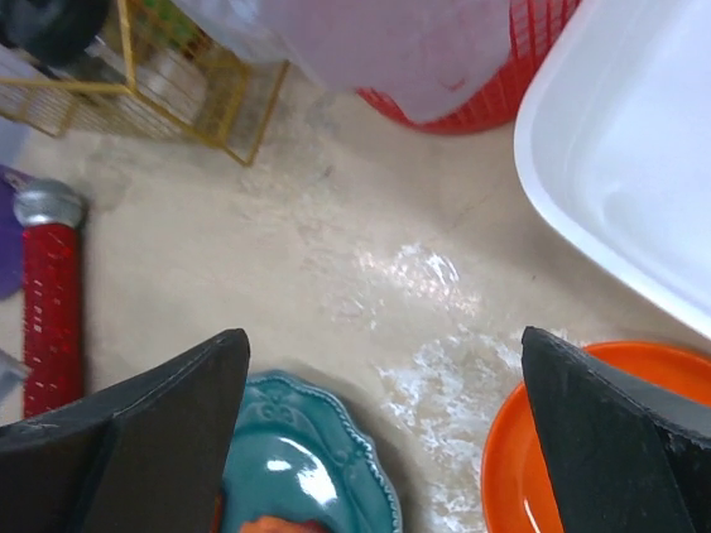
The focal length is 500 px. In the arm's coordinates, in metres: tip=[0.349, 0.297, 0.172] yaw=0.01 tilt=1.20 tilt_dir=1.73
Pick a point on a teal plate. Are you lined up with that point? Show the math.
Teal plate: at (302, 462)
Going straight down, the gripper lands at: (485, 384)
Error right in the picture: about -0.117 m
Error up in the picture: about -0.046 m
Picture right, in the arm's axes = (cos(yaw), sin(yaw)) = (cos(0.01), sin(0.01)) = (1.000, 0.010)
Picture up, in the arm's axes = (-sin(yaw), cos(yaw)) = (-0.010, 1.000)
Move = error right * picture right + error up * picture up = -0.117 * (1.000, 0.010) + (-0.046) * (-0.010, 1.000) = (-0.117, -0.047) m
Target = tip + move = (0.349, 0.297) + (-0.117, -0.047) = (0.232, 0.250) m
Length of the move = sqrt((-0.117)^2 + (-0.047)^2) = 0.126 m
Lined up (within 0.02 m)? 0.126 >= 0.02, so no
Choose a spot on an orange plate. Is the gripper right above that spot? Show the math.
Orange plate: at (520, 512)
Going straight down, the gripper lands at: (485, 384)
Error right in the picture: about 0.016 m
Error up in the picture: about -0.068 m
Picture right, in the arm's axes = (cos(yaw), sin(yaw)) = (cos(0.01), sin(0.01)) = (1.000, 0.010)
Picture up, in the arm's axes = (-sin(yaw), cos(yaw)) = (-0.010, 1.000)
Move = error right * picture right + error up * picture up = 0.016 * (1.000, 0.010) + (-0.068) * (-0.010, 1.000) = (0.017, -0.068) m
Target = tip + move = (0.349, 0.297) + (0.017, -0.068) = (0.366, 0.229) m
Length of the move = sqrt(0.017^2 + (-0.068)^2) = 0.070 m
Lined up (within 0.02 m)? 0.070 >= 0.02, so no
